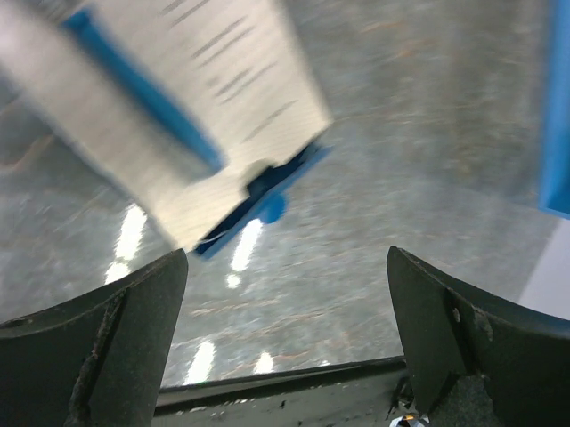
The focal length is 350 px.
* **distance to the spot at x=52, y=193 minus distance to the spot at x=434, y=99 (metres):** -0.146
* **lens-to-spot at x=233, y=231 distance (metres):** 0.200
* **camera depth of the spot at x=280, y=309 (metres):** 0.294
